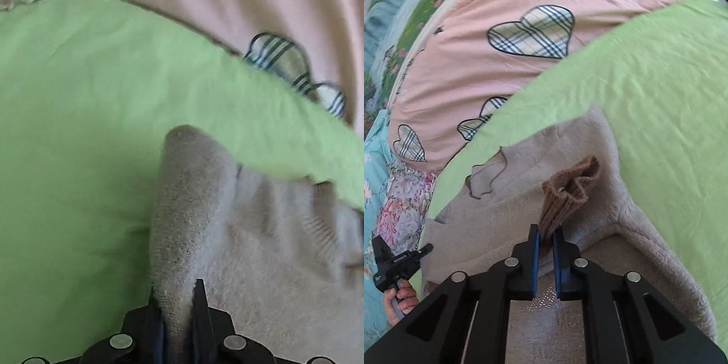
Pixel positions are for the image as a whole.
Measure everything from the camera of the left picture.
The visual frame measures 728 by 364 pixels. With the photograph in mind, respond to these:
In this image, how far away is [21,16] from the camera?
226mm

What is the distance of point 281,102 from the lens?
357mm

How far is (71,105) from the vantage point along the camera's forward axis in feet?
0.618

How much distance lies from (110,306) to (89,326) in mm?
15

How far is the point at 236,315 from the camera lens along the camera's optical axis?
0.151m

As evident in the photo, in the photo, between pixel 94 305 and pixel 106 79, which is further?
pixel 106 79

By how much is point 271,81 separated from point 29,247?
0.366 m

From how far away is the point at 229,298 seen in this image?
0.512ft

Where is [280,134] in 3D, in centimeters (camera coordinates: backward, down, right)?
(-31.1, -5.7, 11.3)

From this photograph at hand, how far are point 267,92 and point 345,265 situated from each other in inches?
9.16

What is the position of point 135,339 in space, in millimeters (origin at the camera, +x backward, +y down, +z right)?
(-76, 47, -14)

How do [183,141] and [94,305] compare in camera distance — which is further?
[183,141]

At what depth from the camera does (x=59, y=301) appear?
11.6cm

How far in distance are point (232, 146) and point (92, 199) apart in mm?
137

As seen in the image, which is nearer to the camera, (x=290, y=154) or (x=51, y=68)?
(x=51, y=68)

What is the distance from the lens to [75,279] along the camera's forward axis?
127 millimetres

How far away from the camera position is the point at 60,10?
25.3 centimetres
